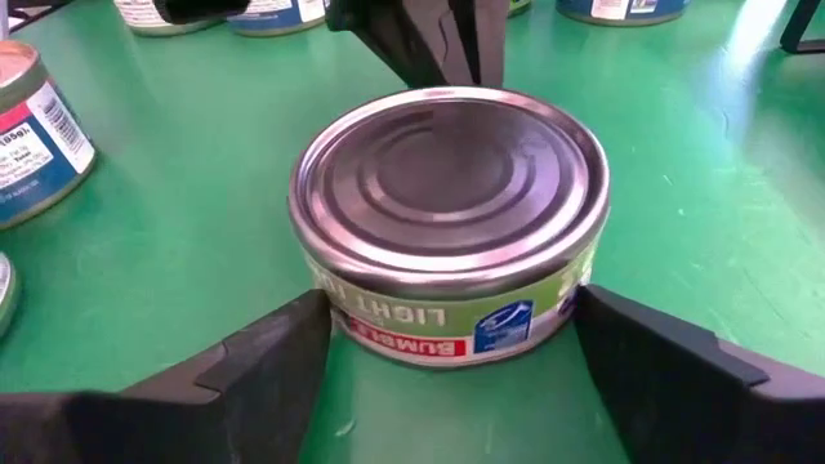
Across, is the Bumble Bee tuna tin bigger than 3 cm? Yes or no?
Yes
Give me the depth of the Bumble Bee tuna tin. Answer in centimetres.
9.4
